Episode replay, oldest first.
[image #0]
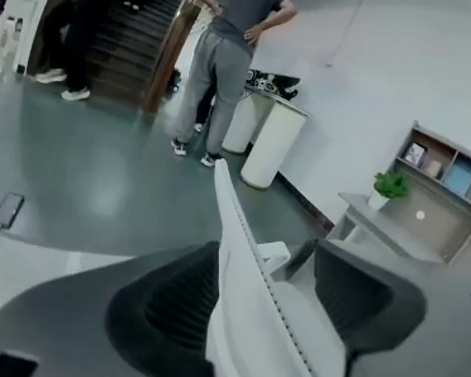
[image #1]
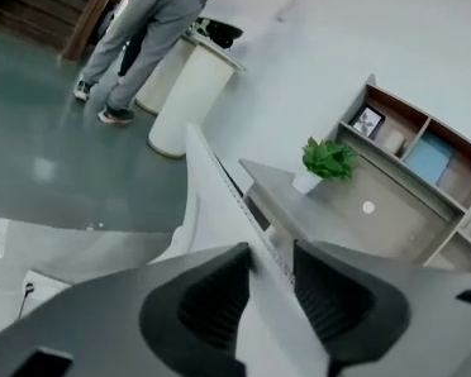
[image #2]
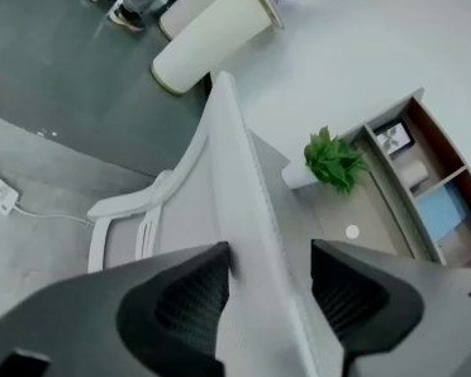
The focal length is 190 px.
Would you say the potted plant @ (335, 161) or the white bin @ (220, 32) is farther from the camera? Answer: white bin
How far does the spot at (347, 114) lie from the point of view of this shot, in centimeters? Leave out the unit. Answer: 69.4
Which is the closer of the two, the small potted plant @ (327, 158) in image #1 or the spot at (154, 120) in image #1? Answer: small potted plant @ (327, 158) in image #1
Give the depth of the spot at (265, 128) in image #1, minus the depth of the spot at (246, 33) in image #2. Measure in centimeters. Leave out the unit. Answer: 37.9
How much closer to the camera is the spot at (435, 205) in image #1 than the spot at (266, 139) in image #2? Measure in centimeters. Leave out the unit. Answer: 45.0
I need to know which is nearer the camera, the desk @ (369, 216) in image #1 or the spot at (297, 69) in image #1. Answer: desk @ (369, 216) in image #1
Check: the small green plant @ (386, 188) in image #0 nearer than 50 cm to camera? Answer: no
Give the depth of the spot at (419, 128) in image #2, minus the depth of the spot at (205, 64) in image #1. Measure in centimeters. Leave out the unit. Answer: -44.5
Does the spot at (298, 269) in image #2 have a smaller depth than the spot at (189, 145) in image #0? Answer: yes
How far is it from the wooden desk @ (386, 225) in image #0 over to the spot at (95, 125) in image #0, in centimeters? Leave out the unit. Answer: 200.6
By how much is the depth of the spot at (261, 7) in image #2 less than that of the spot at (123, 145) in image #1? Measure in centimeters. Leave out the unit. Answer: 40.4
